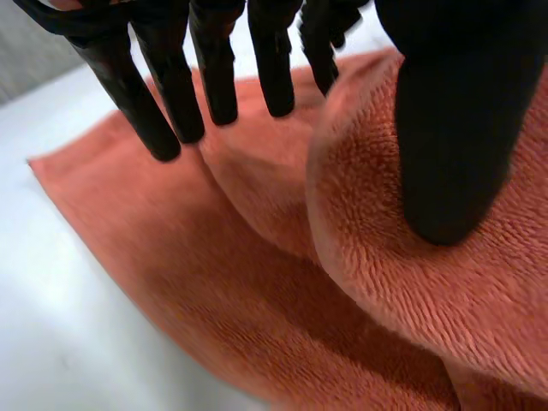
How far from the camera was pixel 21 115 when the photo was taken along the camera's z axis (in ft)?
1.552

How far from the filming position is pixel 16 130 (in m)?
0.432

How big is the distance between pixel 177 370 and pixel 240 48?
0.437 meters

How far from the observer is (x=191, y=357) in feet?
0.579

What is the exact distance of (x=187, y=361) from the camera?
0.575 feet

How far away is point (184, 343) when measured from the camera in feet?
0.595

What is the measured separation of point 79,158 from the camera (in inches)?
13.29

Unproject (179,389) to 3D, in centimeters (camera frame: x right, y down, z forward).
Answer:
(-4.7, 9.0, 16.6)

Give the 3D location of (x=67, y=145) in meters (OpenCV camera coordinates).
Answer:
(-0.224, -0.068, 0.361)

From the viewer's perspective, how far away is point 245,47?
0.475 meters

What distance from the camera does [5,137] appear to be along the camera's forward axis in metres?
0.421

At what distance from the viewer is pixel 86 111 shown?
436 mm

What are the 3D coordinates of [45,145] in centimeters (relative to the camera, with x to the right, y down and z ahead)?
(-26.3, -7.3, 38.3)

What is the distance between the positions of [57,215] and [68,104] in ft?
0.893

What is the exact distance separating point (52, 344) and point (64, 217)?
4.61 inches
